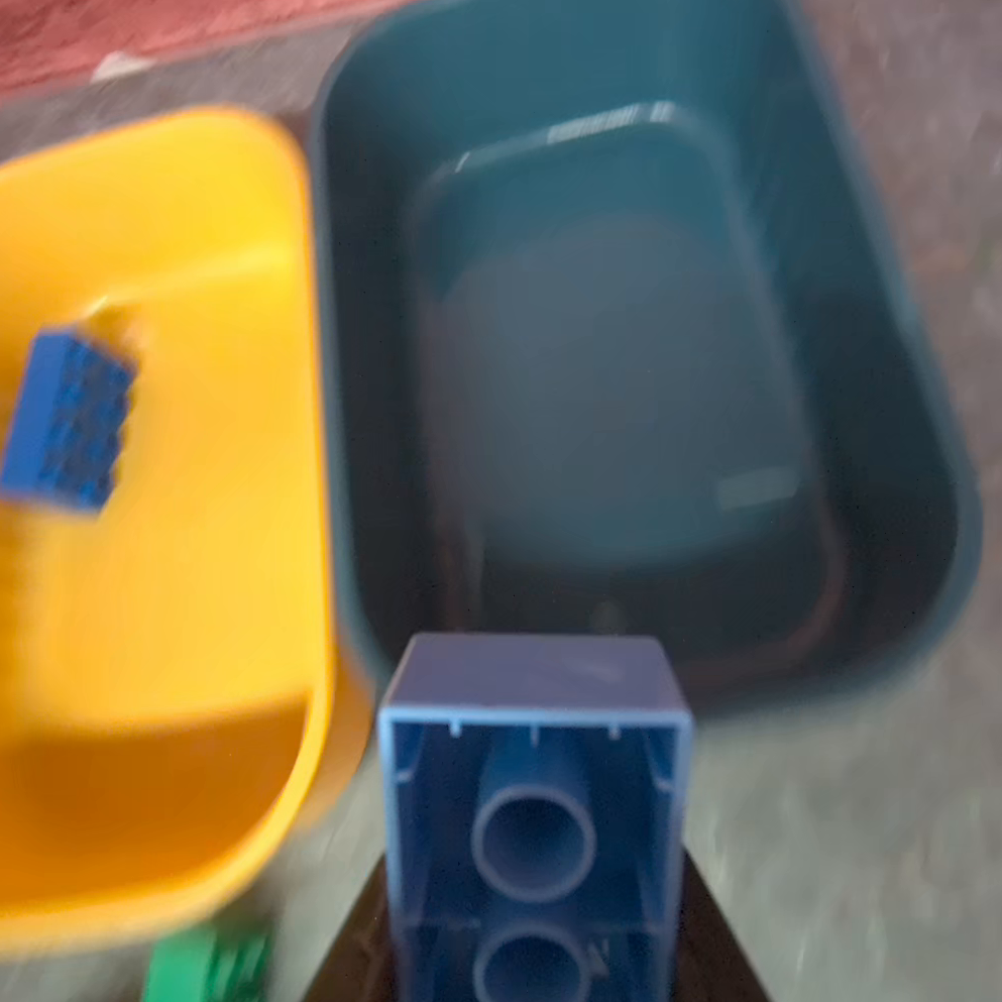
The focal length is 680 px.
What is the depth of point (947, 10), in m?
0.281
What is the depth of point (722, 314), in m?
0.252
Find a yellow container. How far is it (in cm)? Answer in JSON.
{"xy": [88, 716], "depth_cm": 25.2}
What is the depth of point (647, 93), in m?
0.270
